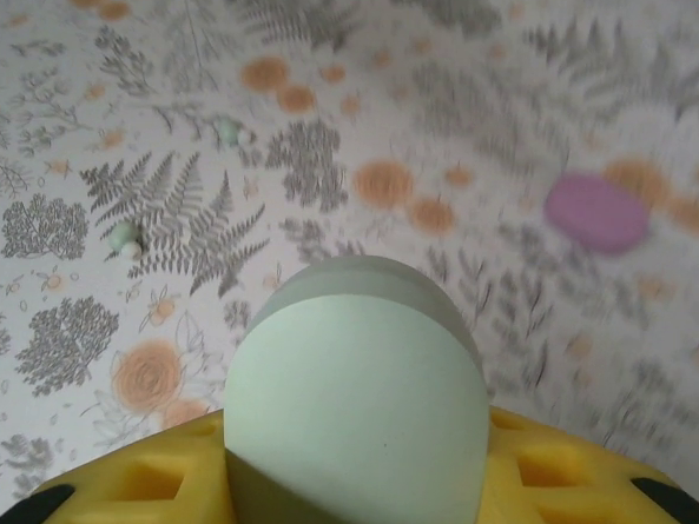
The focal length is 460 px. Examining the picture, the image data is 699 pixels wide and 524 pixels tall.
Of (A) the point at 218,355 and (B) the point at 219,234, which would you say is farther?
(B) the point at 219,234

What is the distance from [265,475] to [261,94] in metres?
0.349

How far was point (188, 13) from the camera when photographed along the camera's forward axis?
1.365ft

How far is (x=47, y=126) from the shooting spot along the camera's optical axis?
36.0 centimetres

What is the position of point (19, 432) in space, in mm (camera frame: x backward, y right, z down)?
(-257, -187, 97)

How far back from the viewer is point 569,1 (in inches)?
15.88

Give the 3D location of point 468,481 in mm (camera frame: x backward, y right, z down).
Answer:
(-70, 18, 33)

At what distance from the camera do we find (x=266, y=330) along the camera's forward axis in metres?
0.064

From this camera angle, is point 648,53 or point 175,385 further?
point 648,53

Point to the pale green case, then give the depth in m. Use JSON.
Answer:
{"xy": [358, 385], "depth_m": 0.064}

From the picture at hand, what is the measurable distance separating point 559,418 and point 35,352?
1.013ft

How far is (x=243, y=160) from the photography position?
337mm

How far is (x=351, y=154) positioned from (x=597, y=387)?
21.7cm

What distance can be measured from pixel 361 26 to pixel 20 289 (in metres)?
0.335

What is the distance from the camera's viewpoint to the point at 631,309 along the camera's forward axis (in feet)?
0.908

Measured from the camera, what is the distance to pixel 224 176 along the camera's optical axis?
33.2 centimetres

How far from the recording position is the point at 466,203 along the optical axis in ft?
1.030

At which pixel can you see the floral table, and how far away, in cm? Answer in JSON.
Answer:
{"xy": [459, 79], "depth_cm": 36.6}

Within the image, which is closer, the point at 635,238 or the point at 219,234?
the point at 635,238
